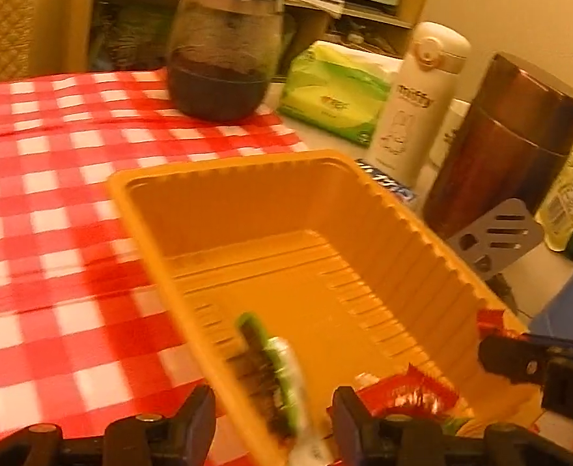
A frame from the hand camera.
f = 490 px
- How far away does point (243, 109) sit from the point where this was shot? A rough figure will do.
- 0.55 metres or so.
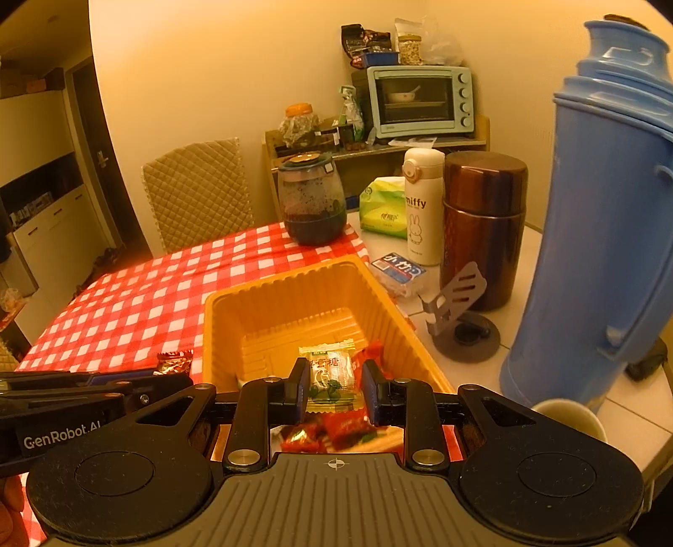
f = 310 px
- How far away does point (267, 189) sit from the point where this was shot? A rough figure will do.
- 1.39 metres or so.
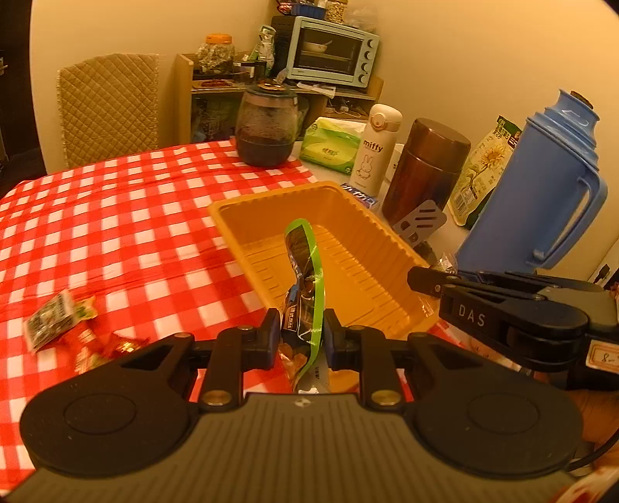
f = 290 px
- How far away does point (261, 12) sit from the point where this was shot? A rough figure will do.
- 1.04 metres or so.
